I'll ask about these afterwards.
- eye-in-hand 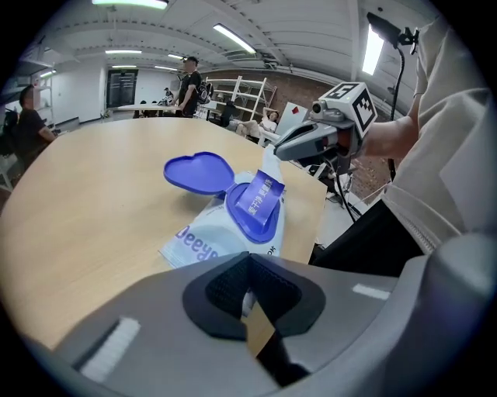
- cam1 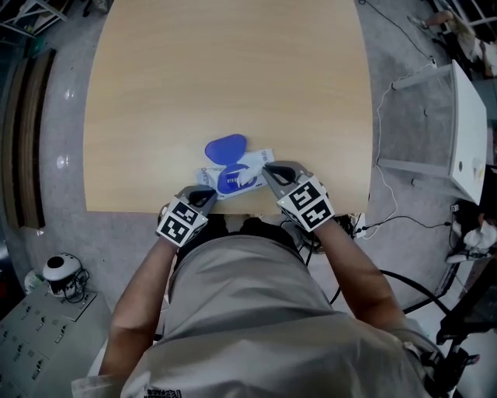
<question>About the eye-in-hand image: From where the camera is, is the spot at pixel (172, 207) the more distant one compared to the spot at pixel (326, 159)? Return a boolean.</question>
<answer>false</answer>
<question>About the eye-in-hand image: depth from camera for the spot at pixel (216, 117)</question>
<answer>364.3 cm</answer>
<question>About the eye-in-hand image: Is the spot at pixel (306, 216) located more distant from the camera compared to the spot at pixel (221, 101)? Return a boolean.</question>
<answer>false</answer>
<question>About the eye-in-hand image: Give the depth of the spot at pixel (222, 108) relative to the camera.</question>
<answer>352.2 cm</answer>
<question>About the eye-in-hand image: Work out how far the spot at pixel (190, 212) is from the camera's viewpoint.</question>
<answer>16.7 cm</answer>
